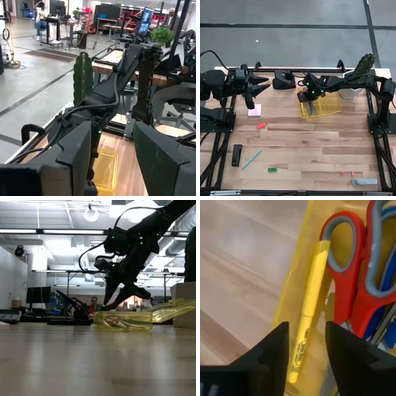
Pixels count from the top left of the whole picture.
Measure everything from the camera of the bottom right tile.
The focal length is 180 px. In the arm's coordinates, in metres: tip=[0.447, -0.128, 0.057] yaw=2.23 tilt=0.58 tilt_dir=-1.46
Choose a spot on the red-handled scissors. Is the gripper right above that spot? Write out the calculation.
Red-handled scissors: at (354, 281)
Going straight down, the gripper lands at: (334, 314)
Offset right in the image ~ 0.019 m
Offset up in the image ~ 0.028 m
Image right, in the arm's axes = (cos(yaw), sin(yaw)) = (cos(2.23), sin(2.23)) = (-0.612, 0.790)
Image up, in the arm's axes = (-sin(yaw), cos(yaw)) = (-0.790, -0.612)
Move = offset right * image right + offset up * image up = 0.019 * (-0.612, 0.790) + 0.028 * (-0.790, -0.612) = (-0.034, -0.002) m
Target = tip + move = (0.447, -0.128) + (-0.034, -0.002) = (0.413, -0.130) m
Distance to move = sqrt((-0.034)**2 + (-0.002)**2) = 0.034 m
Lined up (within 0.02 m)? 0.034 >= 0.02, so no
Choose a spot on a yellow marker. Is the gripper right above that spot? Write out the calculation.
Yellow marker: at (306, 311)
Going straight down, the gripper lands at: (334, 314)
Offset right in the image ~ -0.022 m
Offset up in the image ~ 0.003 m
Image right, in the arm's axes = (cos(yaw), sin(yaw)) = (cos(2.23), sin(2.23)) = (-0.612, 0.790)
Image up, in the arm's axes = (-sin(yaw), cos(yaw)) = (-0.790, -0.612)
Move = offset right * image right + offset up * image up = -0.022 * (-0.612, 0.790) + 0.003 * (-0.790, -0.612) = (0.011, -0.019) m
Target = tip + move = (0.447, -0.128) + (0.011, -0.019) = (0.458, -0.147) m
Distance to move = sqrt(0.011**2 + (-0.019)**2) = 0.022 m
Lined up (within 0.02 m)? 0.022 >= 0.02, so no
